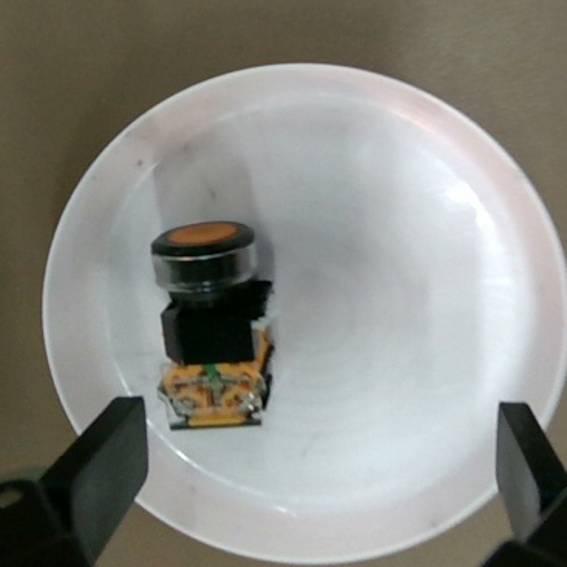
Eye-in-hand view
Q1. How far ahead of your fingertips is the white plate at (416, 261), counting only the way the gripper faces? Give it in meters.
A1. About 0.059 m.

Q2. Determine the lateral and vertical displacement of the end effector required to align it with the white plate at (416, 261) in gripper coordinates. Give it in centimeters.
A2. Right by 2.9 cm / up by 3.0 cm.

